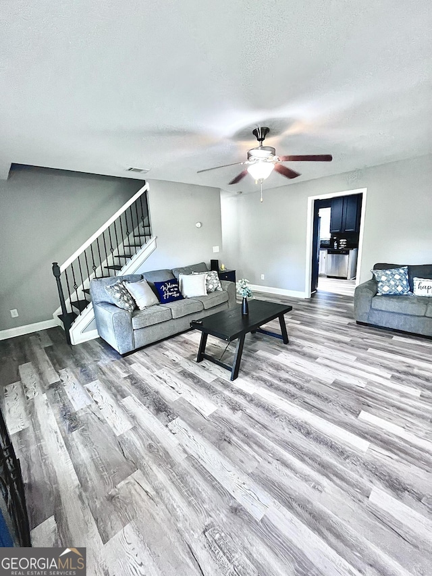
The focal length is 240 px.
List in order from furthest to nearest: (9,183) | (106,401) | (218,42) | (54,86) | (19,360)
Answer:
(9,183) > (19,360) > (106,401) > (54,86) > (218,42)

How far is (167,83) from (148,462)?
2.58 meters

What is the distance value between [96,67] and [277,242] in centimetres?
476

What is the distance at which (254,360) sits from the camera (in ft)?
9.48

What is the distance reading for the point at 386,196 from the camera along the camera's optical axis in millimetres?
4039

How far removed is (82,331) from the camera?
362cm

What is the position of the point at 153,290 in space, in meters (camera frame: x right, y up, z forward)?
(-0.99, -0.03, 3.86)

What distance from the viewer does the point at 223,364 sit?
2.75 m

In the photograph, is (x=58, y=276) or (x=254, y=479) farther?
(x=58, y=276)

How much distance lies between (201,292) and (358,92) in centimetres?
303

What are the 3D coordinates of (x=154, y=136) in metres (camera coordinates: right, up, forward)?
(-0.62, 1.53, 2.44)

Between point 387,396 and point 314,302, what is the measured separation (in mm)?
3055

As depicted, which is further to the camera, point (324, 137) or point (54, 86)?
point (324, 137)

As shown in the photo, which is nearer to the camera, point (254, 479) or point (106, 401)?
point (254, 479)

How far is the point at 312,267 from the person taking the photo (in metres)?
5.53

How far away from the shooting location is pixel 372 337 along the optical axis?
336cm

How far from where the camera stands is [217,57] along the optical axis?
56.1 inches

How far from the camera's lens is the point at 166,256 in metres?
4.53

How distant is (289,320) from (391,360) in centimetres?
157

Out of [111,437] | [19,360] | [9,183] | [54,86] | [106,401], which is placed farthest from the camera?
[9,183]

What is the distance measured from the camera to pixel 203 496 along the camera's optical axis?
56.7 inches

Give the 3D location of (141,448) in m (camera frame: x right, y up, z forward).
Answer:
(-0.55, -1.18, 1.78)

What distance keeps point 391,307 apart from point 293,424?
8.27ft
